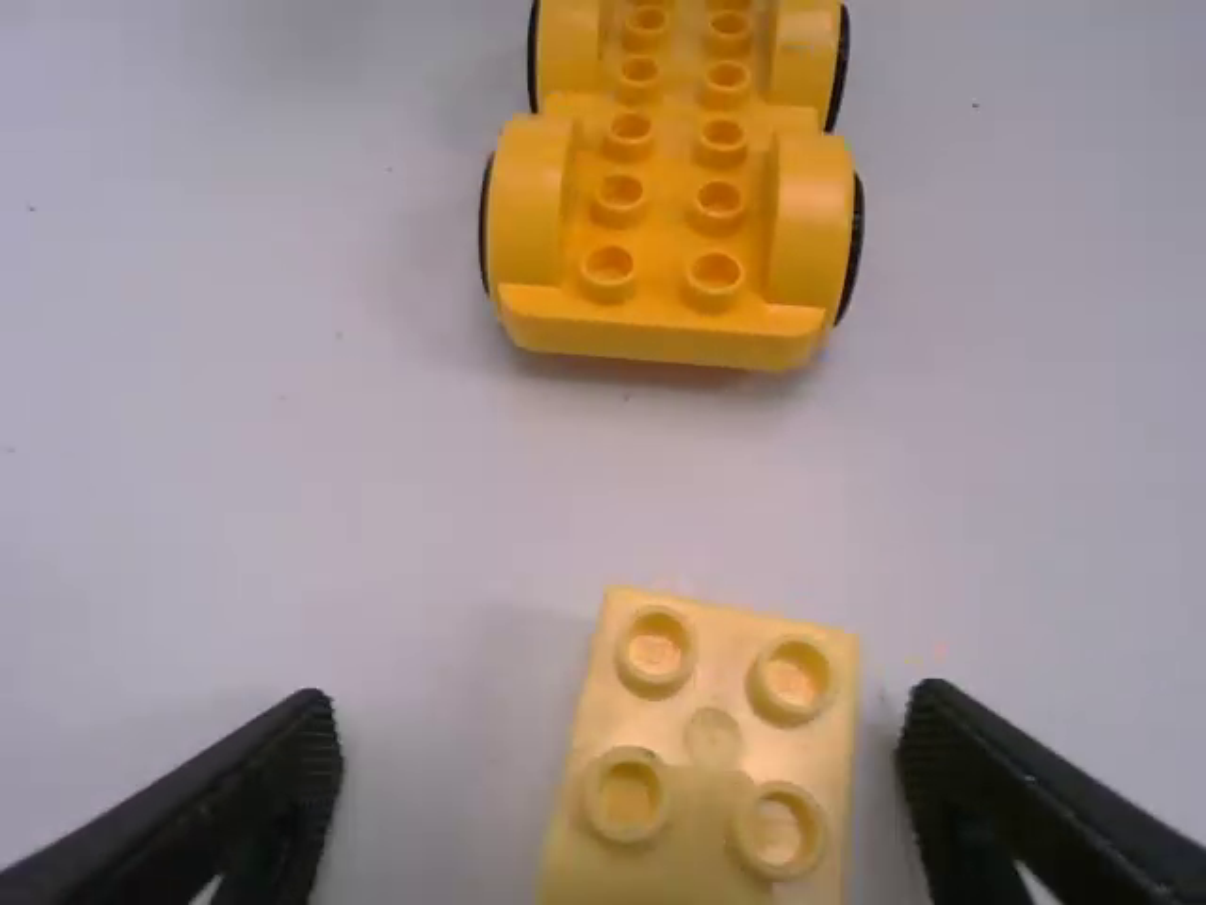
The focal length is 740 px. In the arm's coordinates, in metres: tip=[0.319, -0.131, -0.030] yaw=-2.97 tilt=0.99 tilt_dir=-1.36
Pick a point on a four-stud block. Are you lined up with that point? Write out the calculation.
Four-stud block: pixel (651, 806)
Spot straight below the gripper: (622, 726)
Gap right in the picture ≈ 0.003 m
Gap up in the picture ≈ -0.010 m
Picture right, in the arm's axes = (cos(yaw), sin(yaw)) = (cos(-2.97), sin(-2.97)) = (-0.985, -0.171)
Picture up, in the arm's axes = (-sin(yaw), cos(yaw)) = (0.171, -0.985)
Move = gap right * picture right + gap up * picture up = 0.003 * (-0.985, -0.171) + (-0.010) * (0.171, -0.985) = (-0.005, 0.009) m
Target = tip + move = (0.319, -0.131) + (-0.005, 0.009) = (0.314, -0.122) m
Length of the move = sqrt((-0.005)^2 + 0.009^2) = 0.010 m
Lined up (within 0.02 m)? 0.010 < 0.02, so yes
